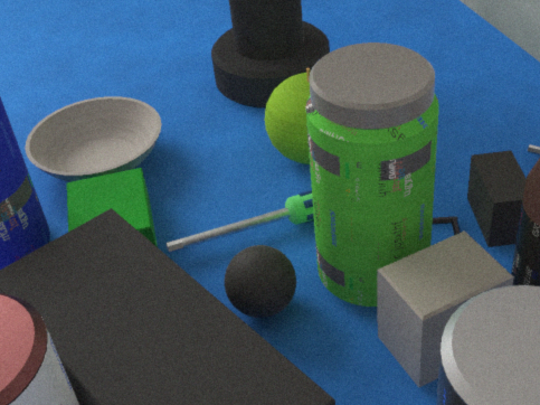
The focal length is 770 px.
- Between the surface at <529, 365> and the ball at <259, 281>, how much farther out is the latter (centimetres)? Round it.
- 15 centimeters
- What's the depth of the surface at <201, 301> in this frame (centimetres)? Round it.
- 39 centimeters
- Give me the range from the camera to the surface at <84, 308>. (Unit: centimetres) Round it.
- 40 centimeters
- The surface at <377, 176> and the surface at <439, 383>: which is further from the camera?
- The surface at <377, 176>
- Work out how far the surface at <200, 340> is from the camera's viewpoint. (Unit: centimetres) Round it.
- 37 centimeters
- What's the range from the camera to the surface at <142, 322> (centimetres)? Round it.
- 39 centimeters
